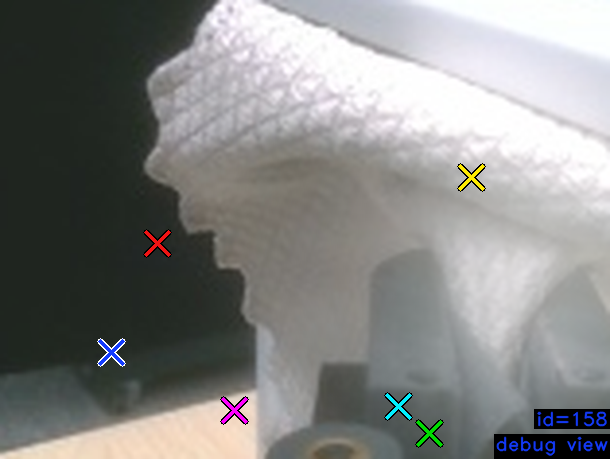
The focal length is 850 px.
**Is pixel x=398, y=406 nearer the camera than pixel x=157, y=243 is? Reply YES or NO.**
YES.

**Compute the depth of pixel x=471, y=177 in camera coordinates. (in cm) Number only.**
9.0

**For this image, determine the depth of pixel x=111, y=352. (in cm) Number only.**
147.0

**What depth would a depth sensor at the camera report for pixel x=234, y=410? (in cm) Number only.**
54.7

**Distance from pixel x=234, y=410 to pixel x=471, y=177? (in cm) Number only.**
47.6

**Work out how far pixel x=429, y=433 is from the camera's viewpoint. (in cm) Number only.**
7.4

